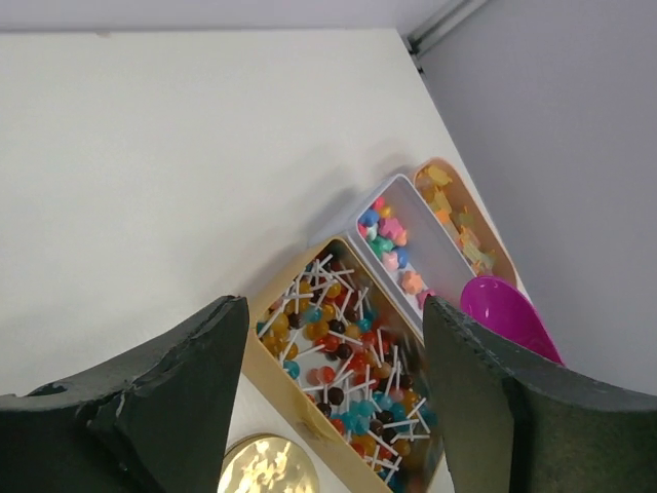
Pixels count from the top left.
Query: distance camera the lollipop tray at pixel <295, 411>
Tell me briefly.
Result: Maybe 0.312 m.
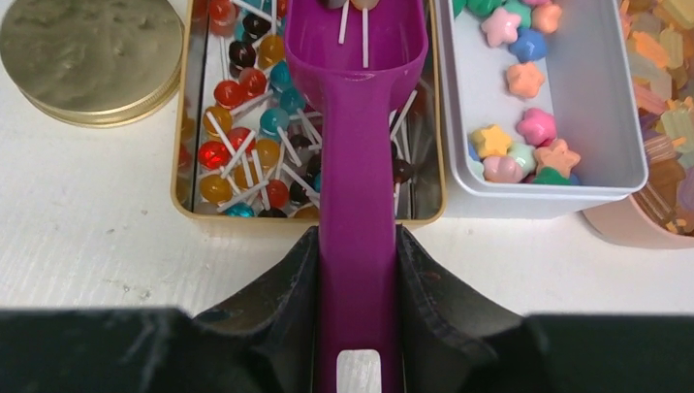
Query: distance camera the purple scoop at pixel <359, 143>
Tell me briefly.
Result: Maybe 0.132 m.
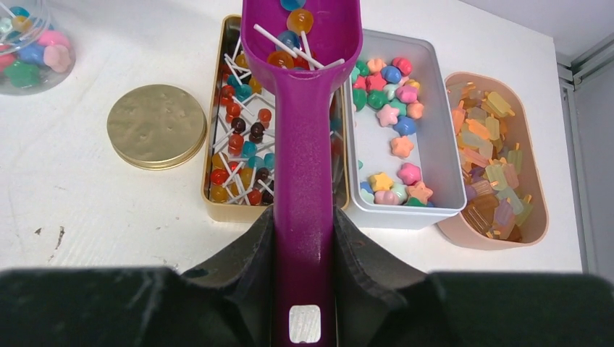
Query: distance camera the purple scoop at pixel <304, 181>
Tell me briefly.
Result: Maybe 0.118 m.
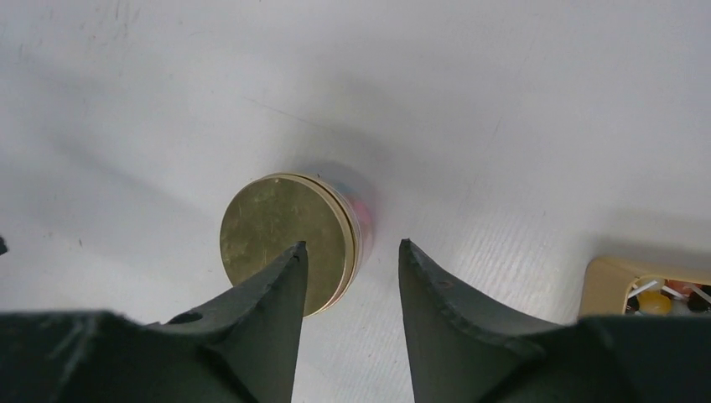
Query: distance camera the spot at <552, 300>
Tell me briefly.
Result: Maybe 0.236 m.
